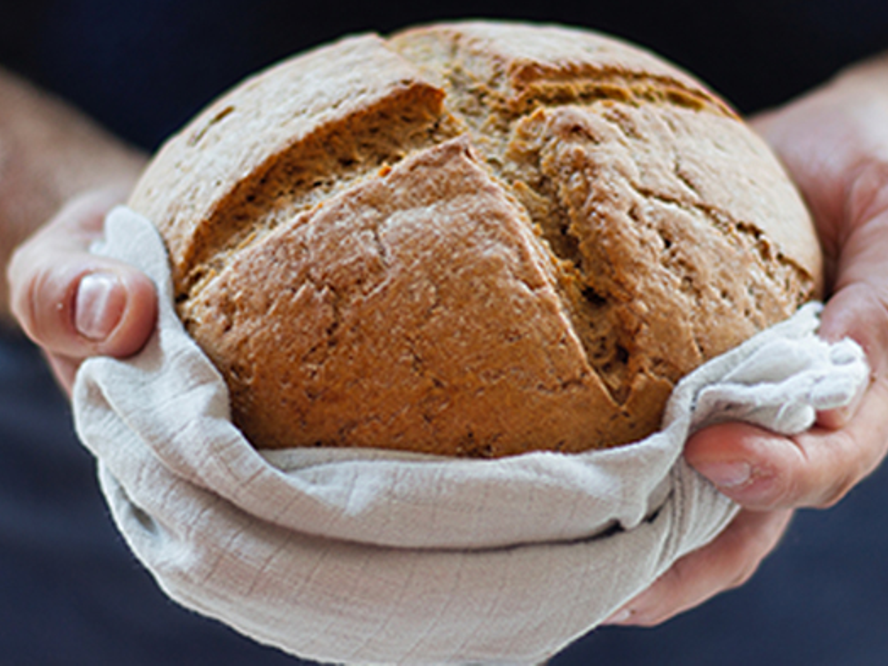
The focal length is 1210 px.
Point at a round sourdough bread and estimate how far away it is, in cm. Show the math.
Pixel: (470, 241)
Opposite edges: (170, 246), (810, 231)
Span in pixels = √((810 - 170)² + (246 - 231)²) = 640 px
True span ≈ 20.0 cm
Distance from the camera = focal length · true span / span in pixels = 1210 · 20.0 / 640 = 37.8 cm
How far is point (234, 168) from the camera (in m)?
0.394
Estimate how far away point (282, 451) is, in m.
0.364
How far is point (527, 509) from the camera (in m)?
0.351
